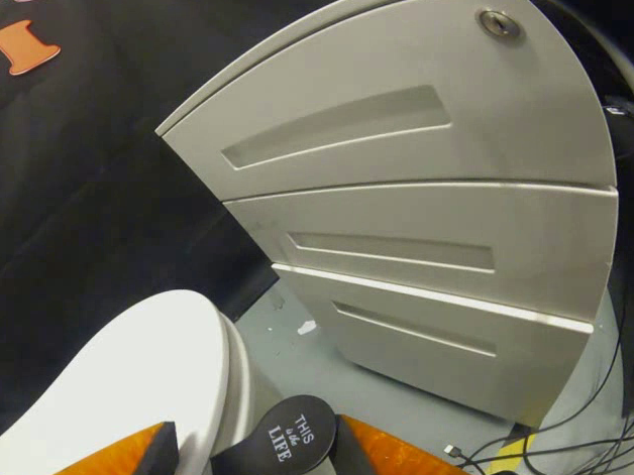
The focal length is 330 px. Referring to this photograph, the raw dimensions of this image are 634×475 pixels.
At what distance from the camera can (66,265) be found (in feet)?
2.452

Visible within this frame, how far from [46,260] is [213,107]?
2.618 feet

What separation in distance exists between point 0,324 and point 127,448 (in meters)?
1.001

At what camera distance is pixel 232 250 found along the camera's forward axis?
113.1cm

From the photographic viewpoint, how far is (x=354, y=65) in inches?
7.03

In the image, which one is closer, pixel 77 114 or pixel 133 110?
pixel 77 114

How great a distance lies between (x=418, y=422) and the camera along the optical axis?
16.74 inches

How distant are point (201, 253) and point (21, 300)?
0.614 m

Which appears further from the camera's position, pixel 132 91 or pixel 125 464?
pixel 132 91

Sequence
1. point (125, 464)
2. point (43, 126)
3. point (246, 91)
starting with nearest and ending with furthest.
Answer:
1. point (125, 464)
2. point (246, 91)
3. point (43, 126)

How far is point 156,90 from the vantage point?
826mm

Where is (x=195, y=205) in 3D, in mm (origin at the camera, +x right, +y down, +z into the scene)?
(-377, -128, 998)

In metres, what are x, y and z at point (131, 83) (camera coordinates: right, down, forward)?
(-0.493, -0.559, 0.768)

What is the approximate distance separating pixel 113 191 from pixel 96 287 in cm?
34.3

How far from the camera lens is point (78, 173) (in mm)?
729

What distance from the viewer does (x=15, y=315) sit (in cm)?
64.4

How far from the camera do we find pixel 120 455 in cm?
8.2

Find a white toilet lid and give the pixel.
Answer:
[130,378]
